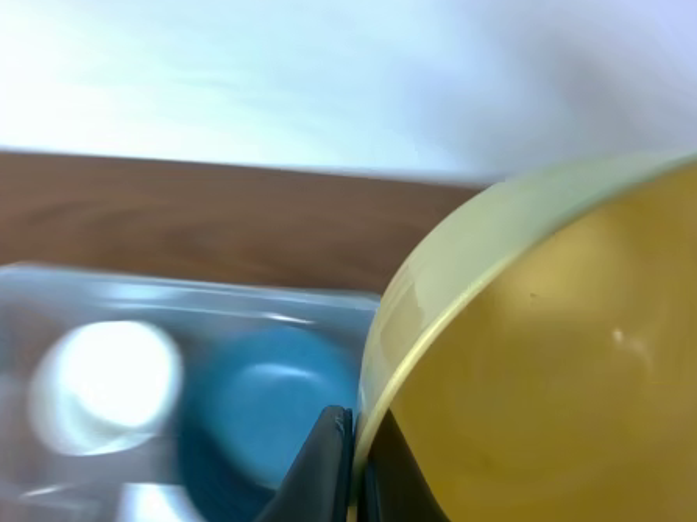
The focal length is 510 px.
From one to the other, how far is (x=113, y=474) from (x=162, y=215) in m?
0.292

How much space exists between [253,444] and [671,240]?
0.395 metres

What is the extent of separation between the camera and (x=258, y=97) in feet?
1.704

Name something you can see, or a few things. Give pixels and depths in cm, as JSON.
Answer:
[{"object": "yellow bowl", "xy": [622, 357], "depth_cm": 15.3}]

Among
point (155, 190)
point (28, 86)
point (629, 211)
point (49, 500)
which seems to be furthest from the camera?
point (155, 190)

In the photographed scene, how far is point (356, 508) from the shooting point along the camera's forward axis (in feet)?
0.217

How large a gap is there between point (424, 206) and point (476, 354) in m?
0.433

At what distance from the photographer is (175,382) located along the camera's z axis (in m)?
0.492

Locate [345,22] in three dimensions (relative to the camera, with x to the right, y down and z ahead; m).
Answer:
(-0.003, -0.203, 0.429)

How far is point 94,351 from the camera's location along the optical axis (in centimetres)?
51.4

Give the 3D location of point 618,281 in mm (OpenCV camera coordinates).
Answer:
(80, 6, 149)

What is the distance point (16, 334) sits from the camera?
0.575m

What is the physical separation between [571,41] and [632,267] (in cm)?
33.3

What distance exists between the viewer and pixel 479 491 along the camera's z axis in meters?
0.145

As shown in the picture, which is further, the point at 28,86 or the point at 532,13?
the point at 28,86

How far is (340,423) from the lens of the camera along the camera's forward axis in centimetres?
8.6

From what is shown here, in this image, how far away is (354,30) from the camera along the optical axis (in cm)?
43.4

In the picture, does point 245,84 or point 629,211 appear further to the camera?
point 245,84
